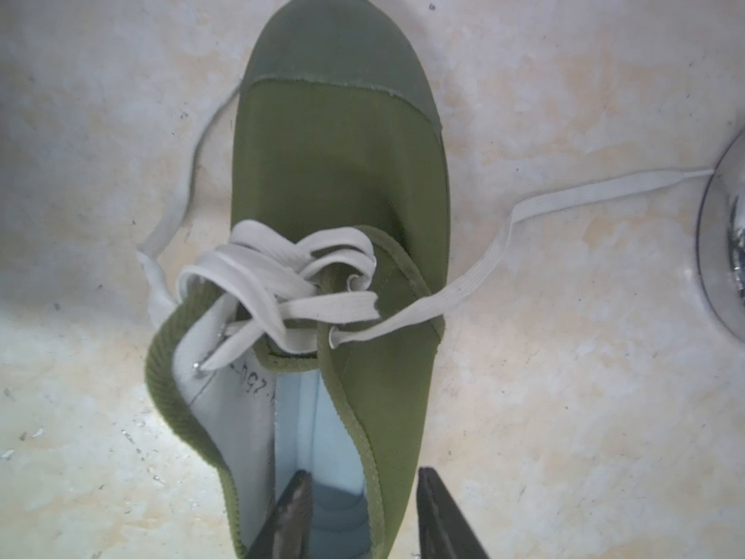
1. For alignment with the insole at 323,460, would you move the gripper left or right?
left
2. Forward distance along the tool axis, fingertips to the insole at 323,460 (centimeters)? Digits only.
4.6
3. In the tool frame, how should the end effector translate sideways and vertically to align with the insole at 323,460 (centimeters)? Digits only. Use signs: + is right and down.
(-2.3, 5.6)
